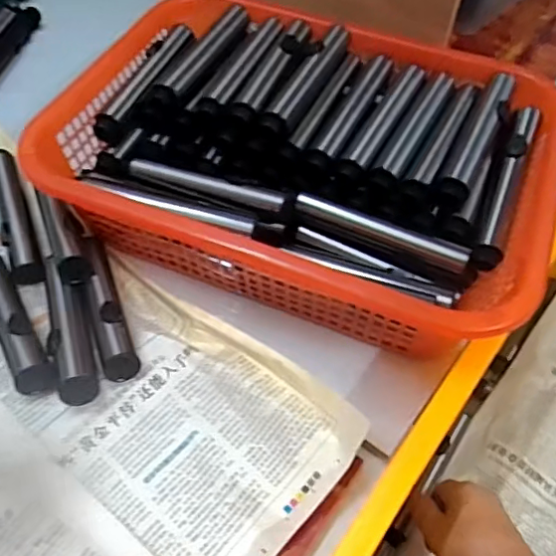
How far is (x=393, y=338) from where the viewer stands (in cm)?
42.4

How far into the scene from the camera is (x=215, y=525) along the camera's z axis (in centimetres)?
36.3

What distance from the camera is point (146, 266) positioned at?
0.48m

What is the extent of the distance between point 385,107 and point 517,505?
0.40 metres

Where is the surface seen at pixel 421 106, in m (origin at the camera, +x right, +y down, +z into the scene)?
(0.126, -0.151, 0.518)

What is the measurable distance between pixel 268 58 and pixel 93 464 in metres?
0.37

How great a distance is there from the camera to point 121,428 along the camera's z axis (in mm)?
386

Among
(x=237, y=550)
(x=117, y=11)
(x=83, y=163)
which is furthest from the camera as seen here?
(x=117, y=11)

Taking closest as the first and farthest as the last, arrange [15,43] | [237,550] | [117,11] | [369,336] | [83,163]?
[237,550]
[369,336]
[83,163]
[15,43]
[117,11]

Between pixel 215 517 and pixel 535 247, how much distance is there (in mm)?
277

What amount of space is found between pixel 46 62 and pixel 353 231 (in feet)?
1.48

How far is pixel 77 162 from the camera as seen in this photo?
49.0cm

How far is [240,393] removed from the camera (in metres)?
0.40

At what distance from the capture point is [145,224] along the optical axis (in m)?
0.43

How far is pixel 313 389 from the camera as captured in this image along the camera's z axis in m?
0.39

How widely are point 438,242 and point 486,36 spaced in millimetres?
399

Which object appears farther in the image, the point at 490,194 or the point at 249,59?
the point at 249,59

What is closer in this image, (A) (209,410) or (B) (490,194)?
(A) (209,410)

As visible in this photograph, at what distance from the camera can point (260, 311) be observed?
0.48m

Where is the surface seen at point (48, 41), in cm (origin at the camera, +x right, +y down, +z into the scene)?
(-28.1, -28.9, 70.4)

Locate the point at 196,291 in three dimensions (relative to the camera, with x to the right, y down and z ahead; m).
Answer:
(-0.068, 0.012, 0.479)

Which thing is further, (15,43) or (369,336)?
(15,43)

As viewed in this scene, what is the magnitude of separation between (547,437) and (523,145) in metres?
0.30
